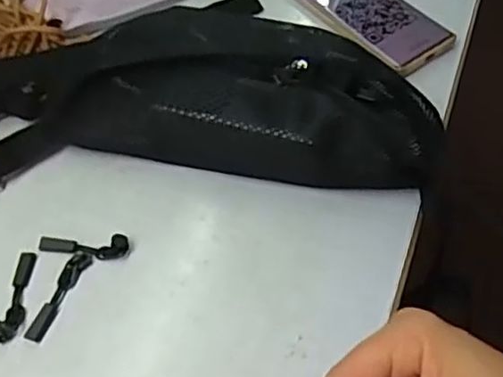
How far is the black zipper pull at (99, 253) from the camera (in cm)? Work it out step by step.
Edge pixels: (38, 249), (130, 245)
Real size ≈ 6.1 cm
Size in pixels = √((130 - 38)² + (249 - 245)²) = 92 px
Focal length ≈ 630 px
Distance from the camera = focal length × real size / size in pixels = 630 × 6.1 / 92 = 41.8 cm
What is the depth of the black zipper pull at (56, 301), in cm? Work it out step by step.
Edge pixels: (85, 253), (29, 340)
Real size ≈ 6.6 cm
Size in pixels = √((85 - 29)² + (340 - 253)²) = 103 px
Distance from the camera = focal length × real size / size in pixels = 630 × 6.6 / 103 = 40.4 cm
